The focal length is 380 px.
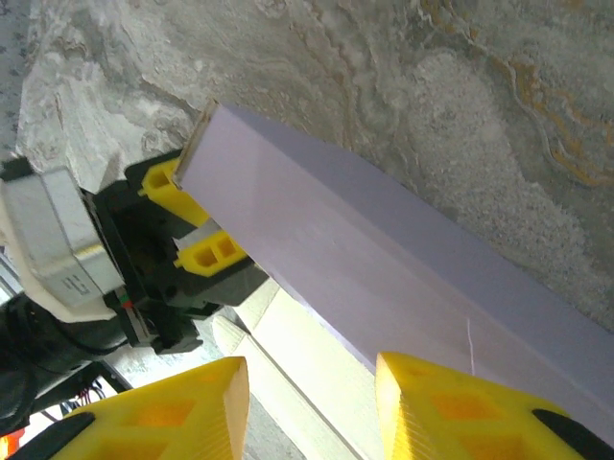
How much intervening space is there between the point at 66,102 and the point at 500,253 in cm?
52.7

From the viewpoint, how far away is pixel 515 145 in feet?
0.71

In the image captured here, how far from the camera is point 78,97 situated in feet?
1.52

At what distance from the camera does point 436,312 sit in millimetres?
128

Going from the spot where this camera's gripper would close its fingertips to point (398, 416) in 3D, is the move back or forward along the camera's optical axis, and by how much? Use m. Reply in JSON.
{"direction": "back", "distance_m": 0.020}

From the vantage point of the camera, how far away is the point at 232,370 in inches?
3.19

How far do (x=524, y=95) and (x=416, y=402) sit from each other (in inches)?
8.20

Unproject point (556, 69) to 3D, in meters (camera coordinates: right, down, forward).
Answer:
(0.136, -0.088, 0.203)

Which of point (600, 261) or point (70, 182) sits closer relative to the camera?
point (70, 182)

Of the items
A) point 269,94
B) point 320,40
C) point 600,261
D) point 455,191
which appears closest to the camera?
point 600,261

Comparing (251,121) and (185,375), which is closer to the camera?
(185,375)

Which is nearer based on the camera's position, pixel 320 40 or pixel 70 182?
pixel 70 182

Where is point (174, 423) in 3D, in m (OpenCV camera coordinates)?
(-0.025, 0.036, 0.069)

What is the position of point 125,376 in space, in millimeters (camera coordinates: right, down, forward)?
(-219, 174, 444)

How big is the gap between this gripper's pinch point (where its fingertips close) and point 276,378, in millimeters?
245

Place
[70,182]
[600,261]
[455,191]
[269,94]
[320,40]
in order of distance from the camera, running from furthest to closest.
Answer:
[269,94] > [320,40] > [455,191] > [600,261] > [70,182]

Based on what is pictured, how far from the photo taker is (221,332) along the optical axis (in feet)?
1.15

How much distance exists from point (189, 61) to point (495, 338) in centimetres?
34.9

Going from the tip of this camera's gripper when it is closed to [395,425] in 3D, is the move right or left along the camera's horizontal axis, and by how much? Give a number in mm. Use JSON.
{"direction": "right", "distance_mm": 17}

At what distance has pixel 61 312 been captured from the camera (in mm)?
153

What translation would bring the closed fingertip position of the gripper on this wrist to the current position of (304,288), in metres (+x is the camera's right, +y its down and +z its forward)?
(-0.002, -0.014, 0.046)

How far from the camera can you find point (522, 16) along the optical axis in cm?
21.0

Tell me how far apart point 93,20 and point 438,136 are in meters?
0.43

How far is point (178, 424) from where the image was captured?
0.223 ft

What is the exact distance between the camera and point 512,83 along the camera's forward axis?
0.703ft

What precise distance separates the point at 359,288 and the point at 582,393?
0.249ft
